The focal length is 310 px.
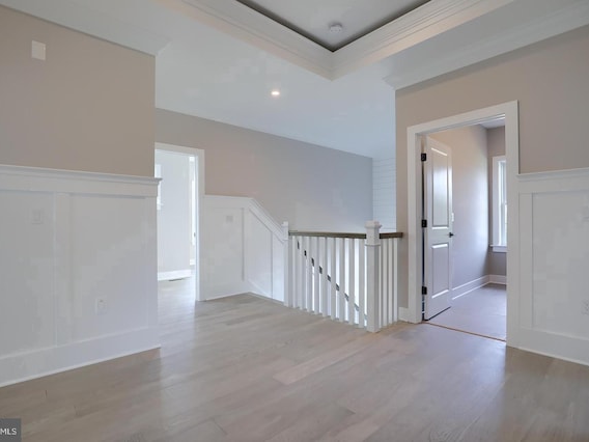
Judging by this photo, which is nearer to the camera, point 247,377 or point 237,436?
point 237,436

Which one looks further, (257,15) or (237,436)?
(257,15)

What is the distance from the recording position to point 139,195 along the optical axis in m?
2.58

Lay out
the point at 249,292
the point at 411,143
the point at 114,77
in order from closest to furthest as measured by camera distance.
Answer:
the point at 114,77
the point at 411,143
the point at 249,292

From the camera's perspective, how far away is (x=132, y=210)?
255 centimetres

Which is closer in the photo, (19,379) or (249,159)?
(19,379)

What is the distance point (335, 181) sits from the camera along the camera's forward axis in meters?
6.49

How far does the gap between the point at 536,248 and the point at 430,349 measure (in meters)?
1.20

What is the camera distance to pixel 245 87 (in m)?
3.52

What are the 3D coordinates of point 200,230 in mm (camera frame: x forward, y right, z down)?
(4239, -1297, 135)

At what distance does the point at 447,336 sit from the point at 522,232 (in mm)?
1129

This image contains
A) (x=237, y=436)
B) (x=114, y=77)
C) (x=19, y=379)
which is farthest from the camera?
(x=114, y=77)

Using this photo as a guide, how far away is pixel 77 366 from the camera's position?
2.24 meters

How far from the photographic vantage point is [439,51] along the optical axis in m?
2.86

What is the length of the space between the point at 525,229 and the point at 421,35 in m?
1.85

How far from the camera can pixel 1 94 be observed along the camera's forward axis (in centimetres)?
201

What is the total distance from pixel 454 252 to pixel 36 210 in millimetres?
4888

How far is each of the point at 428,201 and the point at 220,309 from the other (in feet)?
8.95

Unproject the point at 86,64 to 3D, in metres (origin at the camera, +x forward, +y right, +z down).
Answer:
(2.33, -1.60, -1.20)

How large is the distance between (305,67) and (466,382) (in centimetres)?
298

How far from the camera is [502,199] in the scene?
18.4 ft

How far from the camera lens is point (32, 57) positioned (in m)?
2.11

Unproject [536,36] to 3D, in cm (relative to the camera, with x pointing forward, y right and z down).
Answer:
(256, 191, -146)
